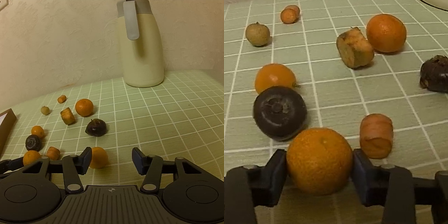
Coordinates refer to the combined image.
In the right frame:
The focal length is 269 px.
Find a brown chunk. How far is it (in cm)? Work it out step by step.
Location: (355, 47)
Edges: (345, 31), (363, 66)
Size in the image = sqrt((363 - 345)^2 + (66 - 31)^2) = 39 px
Actual size ≈ 3.6 cm
Distance = focal length * actual size / size in the image = 269 * 3.6 / 39 = 24.8 cm
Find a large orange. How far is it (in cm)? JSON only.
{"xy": [319, 161], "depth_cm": 12.7}
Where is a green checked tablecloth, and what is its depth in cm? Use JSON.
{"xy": [434, 35], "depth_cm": 30.3}
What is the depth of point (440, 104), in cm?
20.8
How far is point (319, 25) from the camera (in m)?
0.328
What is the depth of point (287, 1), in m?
0.397
